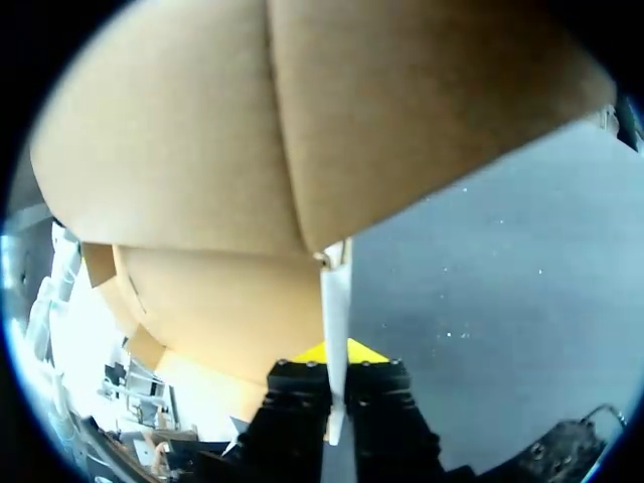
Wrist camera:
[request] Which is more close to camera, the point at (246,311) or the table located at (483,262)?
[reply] The point at (246,311)
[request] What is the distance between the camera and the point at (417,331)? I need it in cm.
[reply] Roughly 16.0 cm
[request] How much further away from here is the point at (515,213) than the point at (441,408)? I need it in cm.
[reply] Roughly 3.2 cm
